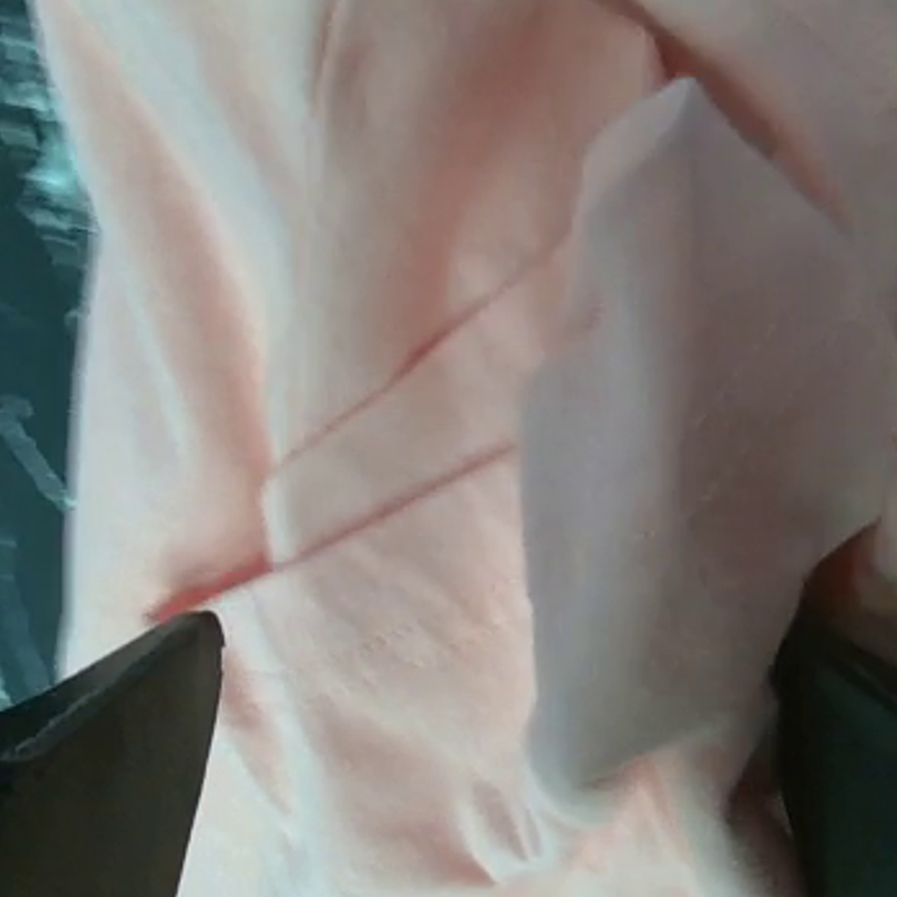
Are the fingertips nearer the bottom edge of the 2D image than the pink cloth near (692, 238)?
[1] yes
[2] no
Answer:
1
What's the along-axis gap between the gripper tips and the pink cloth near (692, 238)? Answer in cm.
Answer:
0.8 cm
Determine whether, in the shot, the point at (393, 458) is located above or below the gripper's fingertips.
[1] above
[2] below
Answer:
1
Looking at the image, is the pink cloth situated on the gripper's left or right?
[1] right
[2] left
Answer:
1
